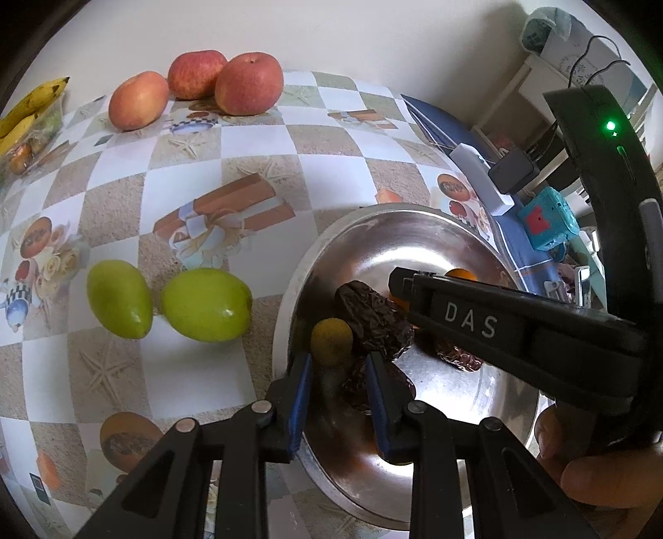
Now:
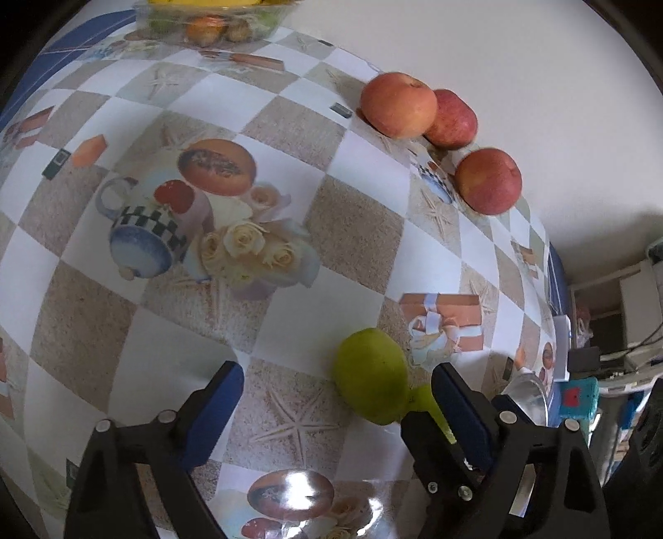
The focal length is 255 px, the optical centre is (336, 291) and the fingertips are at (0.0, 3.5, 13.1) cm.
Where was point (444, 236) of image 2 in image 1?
[196, 155]
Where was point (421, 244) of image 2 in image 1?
[167, 177]
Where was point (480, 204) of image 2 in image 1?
[242, 106]
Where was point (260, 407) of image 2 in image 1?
[80, 367]
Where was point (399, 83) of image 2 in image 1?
[120, 92]
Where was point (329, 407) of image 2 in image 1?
[119, 346]
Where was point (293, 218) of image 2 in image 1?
[72, 233]
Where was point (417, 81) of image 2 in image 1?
[135, 77]
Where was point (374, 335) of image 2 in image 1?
[100, 264]
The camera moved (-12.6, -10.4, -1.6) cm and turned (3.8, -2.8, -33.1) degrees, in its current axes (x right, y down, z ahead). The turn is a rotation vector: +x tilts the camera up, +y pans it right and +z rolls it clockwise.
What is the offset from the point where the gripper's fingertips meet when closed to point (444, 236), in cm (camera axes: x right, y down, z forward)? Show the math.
In image 1: (196, 155)
Lens distortion: too large to triangulate
Depth by eye: about 20.3 cm
Right of the camera: about 9.4 cm
Down from the camera: about -4.8 cm
From the fingertips = (right, down, depth) - fingertips = (9.4, -4.8, 20.3) - (0.0, 3.5, 13.1) = (9.4, -8.3, 7.2) cm
Between the fingers? no
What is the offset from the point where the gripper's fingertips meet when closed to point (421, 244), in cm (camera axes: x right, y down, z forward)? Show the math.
In image 1: (167, 177)
Lens distortion: too large to triangulate
Depth by eye: about 18.8 cm
Right of the camera: about 6.6 cm
Down from the camera: about -3.6 cm
From the fingertips = (right, down, depth) - fingertips = (6.6, -3.6, 18.8) - (0.0, 3.5, 13.1) = (6.6, -7.1, 5.7) cm
Between the fingers? no
